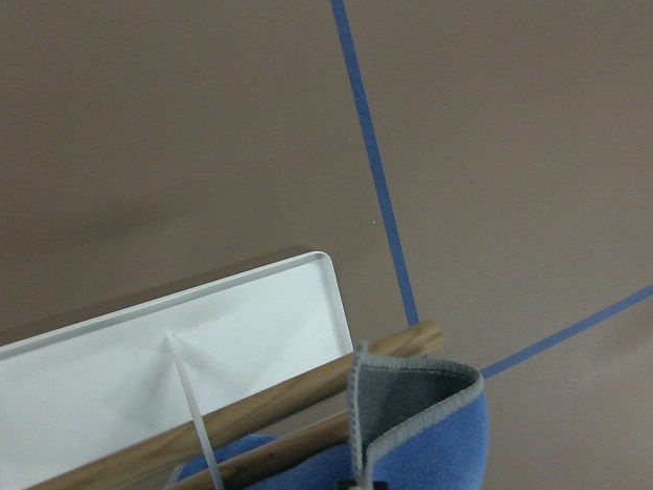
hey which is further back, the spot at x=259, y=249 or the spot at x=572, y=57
the spot at x=572, y=57
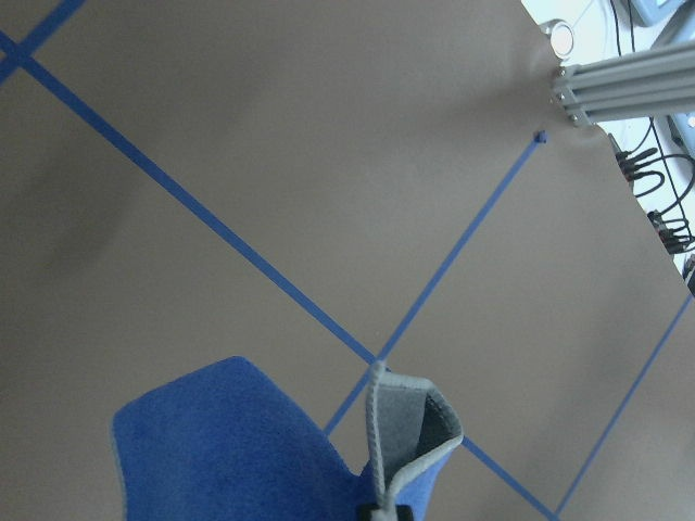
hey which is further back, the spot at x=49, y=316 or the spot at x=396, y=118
the spot at x=396, y=118
